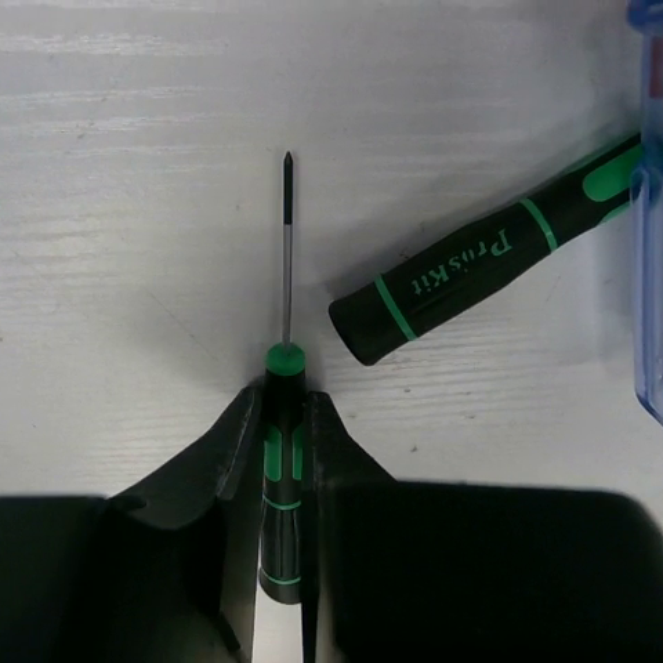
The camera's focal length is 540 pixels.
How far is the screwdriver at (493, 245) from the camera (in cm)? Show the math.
Real size ≈ 1.5 cm
Opposite edges: (479, 220), (514, 280)
Apparent size = √((514 − 479)² + (280 − 220)²) = 69 px
Distance from the camera = focal length × real size / apparent size = 540 × 1.5 / 69 = 11.7 cm
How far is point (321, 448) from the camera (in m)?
0.10
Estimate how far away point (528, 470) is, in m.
0.17
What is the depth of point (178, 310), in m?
0.13
